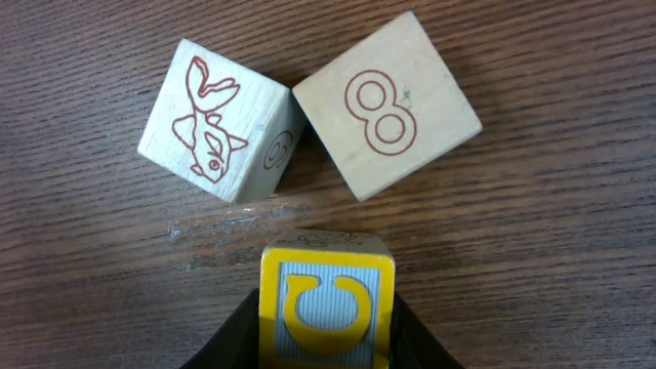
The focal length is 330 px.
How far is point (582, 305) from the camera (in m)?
0.09
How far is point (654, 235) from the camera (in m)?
0.09
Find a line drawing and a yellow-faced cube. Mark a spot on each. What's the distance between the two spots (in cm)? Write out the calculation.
Line drawing: at (210, 144), depth ≈ 7.7 cm
Yellow-faced cube: at (326, 283), depth ≈ 7.2 cm
Difference across the image ≈ 4.1 cm
Depth difference = 7.7 − 7.2 = 0.5 cm
Total distance = √(difference across the image² + depth difference²) = √(4.1² + 0.5²) = 4.1 cm
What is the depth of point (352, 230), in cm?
10.3
